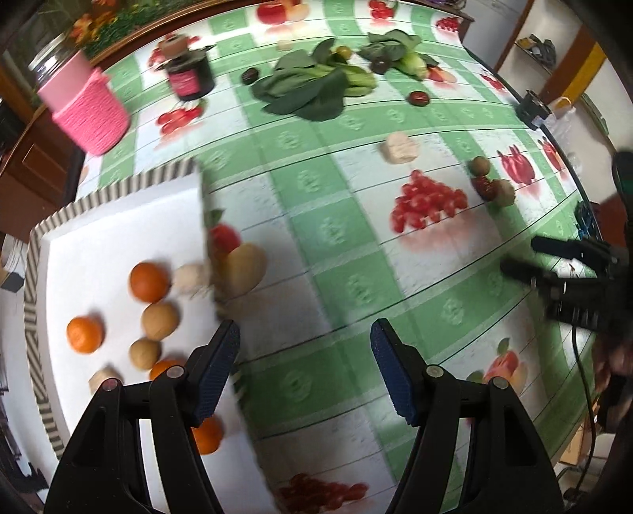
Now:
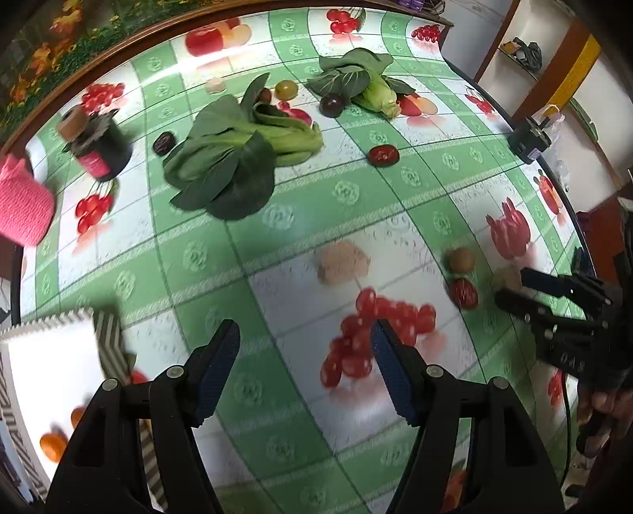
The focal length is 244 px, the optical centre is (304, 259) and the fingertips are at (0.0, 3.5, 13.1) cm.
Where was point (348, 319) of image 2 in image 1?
[406, 186]
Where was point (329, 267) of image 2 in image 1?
[390, 152]
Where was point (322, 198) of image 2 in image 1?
[379, 116]
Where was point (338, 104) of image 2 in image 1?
[384, 64]
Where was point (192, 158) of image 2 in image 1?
[282, 82]
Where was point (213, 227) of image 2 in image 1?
[301, 124]
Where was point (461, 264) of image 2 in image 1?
[481, 166]
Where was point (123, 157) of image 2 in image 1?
[209, 84]
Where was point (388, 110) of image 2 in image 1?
[420, 72]
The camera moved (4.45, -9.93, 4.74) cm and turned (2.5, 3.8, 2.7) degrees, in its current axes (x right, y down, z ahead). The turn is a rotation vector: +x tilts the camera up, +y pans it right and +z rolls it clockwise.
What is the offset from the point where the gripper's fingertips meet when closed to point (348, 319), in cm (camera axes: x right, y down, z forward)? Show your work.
In image 1: (406, 186)
Lens distortion: too large to triangulate
Depth by eye ≈ 15.6 cm
Right of the camera ≈ 2.9 cm
Down from the camera ≈ 4.0 cm
From the fingertips = (right, down, depth) - fingertips = (2.9, 4.0, 15.6) - (0.0, 3.5, 13.1) = (2.9, 0.5, 2.5) cm
Between the fingers? no
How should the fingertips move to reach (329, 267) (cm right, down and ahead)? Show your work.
In image 1: (390, 152)
Lens distortion: too large to triangulate
Depth by eye ≈ 15.1 cm
Right of the camera = (x - centre x) * depth / focal length = (329 - 304) * 15.1 / 244 = 1.5 cm
Down from the camera = (y - centre y) * depth / focal length = (267 - 259) * 15.1 / 244 = 0.5 cm
From the fingertips = (right, down, depth) - fingertips = (1.5, 0.5, 15.1) - (0.0, 3.5, 13.1) = (1.5, -3.0, 2.0) cm
Between the fingers? no
